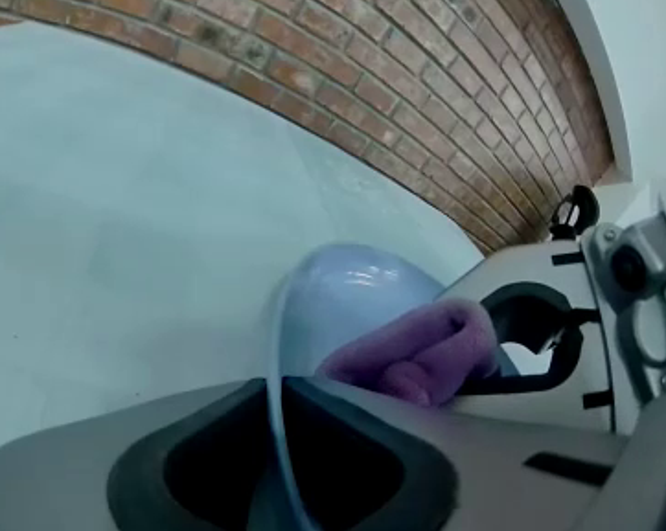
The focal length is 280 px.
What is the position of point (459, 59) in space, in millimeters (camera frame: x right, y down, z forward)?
(319, -470, 546)

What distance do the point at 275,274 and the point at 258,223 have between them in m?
0.053

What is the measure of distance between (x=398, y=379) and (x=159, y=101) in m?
0.362

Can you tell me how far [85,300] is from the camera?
90 millimetres

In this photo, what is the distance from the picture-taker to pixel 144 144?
186 millimetres

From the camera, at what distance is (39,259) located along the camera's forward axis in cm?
8.2

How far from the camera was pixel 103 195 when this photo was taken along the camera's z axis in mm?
128

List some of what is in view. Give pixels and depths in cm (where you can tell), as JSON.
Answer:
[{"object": "cloth", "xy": [418, 350], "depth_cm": 10.9}, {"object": "plate", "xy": [354, 294]}]

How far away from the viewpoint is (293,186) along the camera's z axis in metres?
0.303

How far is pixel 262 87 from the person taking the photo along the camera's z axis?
477 mm

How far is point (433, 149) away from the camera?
703 millimetres

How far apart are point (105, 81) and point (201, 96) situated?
151mm

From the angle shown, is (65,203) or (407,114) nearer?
(65,203)

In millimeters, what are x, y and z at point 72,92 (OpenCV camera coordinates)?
(-247, -170, 163)

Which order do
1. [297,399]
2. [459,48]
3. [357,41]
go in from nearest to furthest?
1. [297,399]
2. [357,41]
3. [459,48]

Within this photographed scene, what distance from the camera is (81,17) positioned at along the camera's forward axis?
0.253 meters

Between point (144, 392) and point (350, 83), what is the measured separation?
630 mm

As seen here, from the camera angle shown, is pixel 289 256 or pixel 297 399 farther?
pixel 289 256
